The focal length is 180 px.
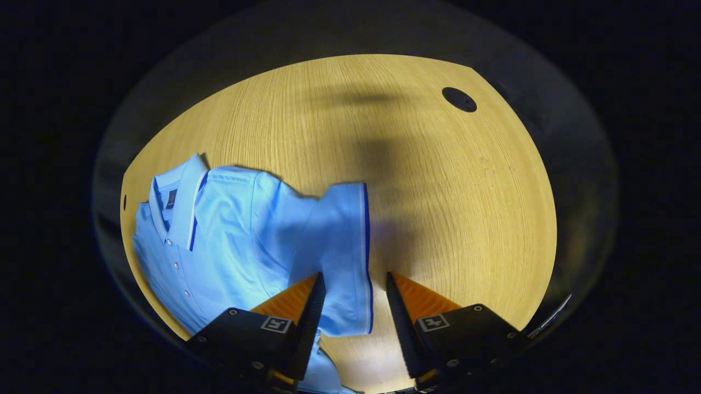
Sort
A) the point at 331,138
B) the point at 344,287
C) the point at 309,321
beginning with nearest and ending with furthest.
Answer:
1. the point at 309,321
2. the point at 344,287
3. the point at 331,138

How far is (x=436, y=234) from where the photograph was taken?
0.140 metres

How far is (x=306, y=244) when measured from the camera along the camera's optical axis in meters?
0.140

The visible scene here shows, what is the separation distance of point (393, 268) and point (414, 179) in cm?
9.0

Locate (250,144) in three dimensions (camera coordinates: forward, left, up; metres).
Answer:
(0.159, 0.110, 0.070)

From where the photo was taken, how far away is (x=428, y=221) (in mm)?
143

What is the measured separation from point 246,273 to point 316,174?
12.7cm

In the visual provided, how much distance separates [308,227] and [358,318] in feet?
0.340

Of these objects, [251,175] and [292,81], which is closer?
[251,175]

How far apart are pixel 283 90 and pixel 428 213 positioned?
9.30 inches

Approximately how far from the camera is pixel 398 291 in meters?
0.105

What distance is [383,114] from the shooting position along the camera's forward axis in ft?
0.531

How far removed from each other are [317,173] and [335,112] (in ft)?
0.264

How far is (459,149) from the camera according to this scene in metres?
0.155

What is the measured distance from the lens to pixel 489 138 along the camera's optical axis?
0.519ft

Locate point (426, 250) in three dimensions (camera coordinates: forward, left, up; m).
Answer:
(0.138, -0.066, -0.049)

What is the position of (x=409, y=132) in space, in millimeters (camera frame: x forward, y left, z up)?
(158, -59, 79)

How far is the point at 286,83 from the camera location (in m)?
0.173

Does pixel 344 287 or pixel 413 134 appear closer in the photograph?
pixel 344 287

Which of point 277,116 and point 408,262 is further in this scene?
point 277,116

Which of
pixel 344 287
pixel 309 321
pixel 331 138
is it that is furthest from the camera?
pixel 331 138

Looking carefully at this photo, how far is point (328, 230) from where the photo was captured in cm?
14.1

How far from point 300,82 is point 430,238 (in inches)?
10.02
